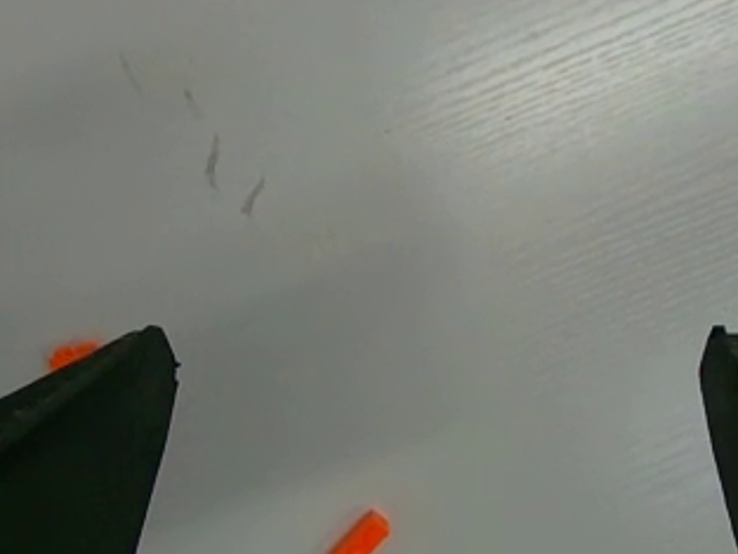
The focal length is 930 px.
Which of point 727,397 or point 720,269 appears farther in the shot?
point 720,269

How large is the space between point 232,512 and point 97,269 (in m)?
0.095

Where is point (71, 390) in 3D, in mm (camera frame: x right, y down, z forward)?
(-37, 14, 122)

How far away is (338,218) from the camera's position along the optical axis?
0.314 m

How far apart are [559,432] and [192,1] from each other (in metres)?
0.193

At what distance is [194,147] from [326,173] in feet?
0.143

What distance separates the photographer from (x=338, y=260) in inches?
12.46

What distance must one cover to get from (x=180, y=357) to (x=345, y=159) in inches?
3.41

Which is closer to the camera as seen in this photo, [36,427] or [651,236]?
[36,427]

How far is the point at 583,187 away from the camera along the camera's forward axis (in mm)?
314

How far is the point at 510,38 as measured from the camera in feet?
1.001

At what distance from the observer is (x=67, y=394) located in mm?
120

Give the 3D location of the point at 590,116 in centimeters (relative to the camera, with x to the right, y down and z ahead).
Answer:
(7.6, -5.5, 31.0)

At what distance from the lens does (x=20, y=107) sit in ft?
1.002

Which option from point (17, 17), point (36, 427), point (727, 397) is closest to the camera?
point (36, 427)

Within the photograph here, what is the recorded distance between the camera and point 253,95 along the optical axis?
307 millimetres

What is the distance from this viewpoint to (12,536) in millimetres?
105

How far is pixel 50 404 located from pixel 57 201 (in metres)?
0.209

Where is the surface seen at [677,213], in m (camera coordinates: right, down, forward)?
(0.109, -0.022, 0.316)

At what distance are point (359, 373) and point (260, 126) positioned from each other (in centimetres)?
9.0

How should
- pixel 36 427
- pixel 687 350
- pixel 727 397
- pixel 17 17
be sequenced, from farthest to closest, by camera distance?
pixel 687 350 > pixel 17 17 > pixel 727 397 > pixel 36 427

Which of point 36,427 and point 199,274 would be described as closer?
point 36,427

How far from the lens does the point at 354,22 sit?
30.3cm
